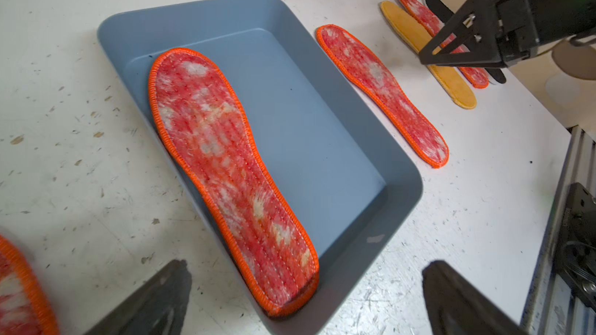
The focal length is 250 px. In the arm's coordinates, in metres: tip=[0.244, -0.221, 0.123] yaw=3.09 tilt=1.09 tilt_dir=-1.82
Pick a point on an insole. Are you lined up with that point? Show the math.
Insole: at (200, 120)
Where the gripper would land, going straight down: (257, 288)
Offset right in the picture: about -0.064 m
Offset up in the picture: about 0.119 m
Picture right, in the arm's axes = (cos(yaw), sin(yaw)) = (cos(3.09), sin(3.09)) = (-0.999, 0.052)
Picture up, in the arm's axes = (-sin(yaw), cos(yaw)) = (-0.052, -0.999)
Move = offset right * picture right + offset up * picture up = -0.064 * (-0.999, 0.052) + 0.119 * (-0.052, -0.999) = (0.058, -0.122) m
Goal = tip + move = (0.244, -0.221) + (0.058, -0.122) = (0.302, -0.343) m
Length of the move = sqrt(0.058^2 + (-0.122)^2) = 0.135 m
Lined up (within 0.02 m)? 0.135 >= 0.02, so no
